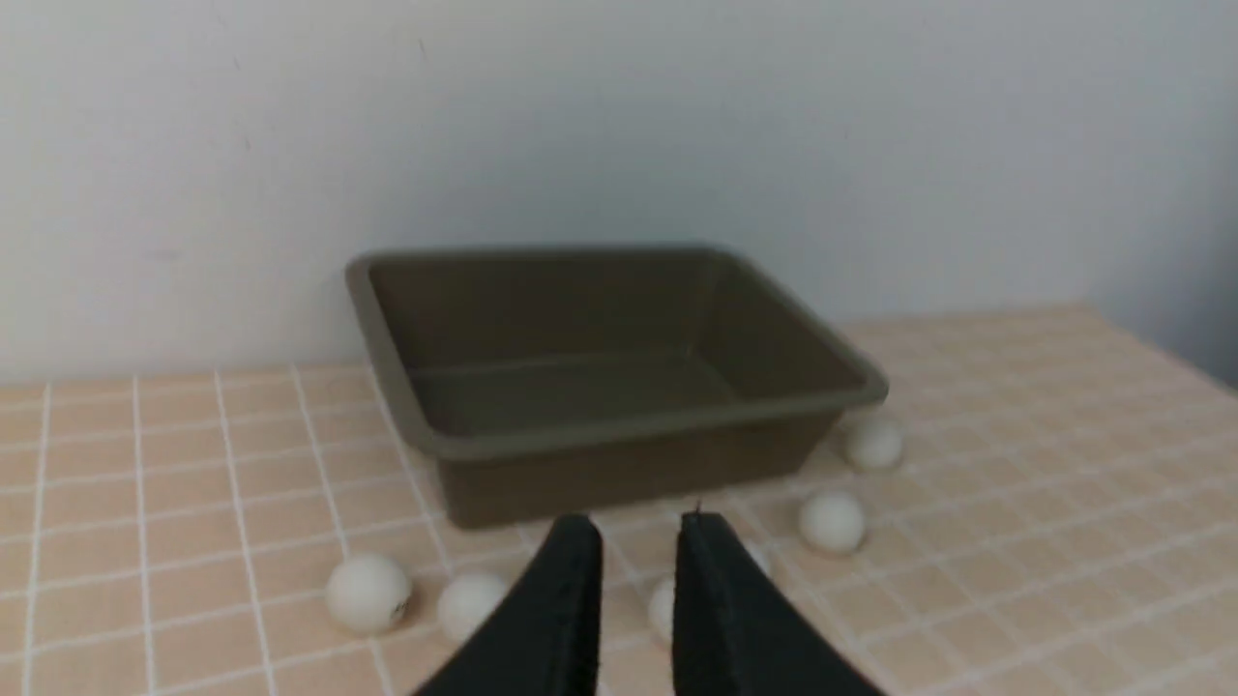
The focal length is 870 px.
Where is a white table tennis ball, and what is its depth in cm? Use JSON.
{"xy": [368, 586], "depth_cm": 41.4}
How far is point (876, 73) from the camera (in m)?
0.681
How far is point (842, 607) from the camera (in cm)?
49.8
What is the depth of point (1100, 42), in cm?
75.1
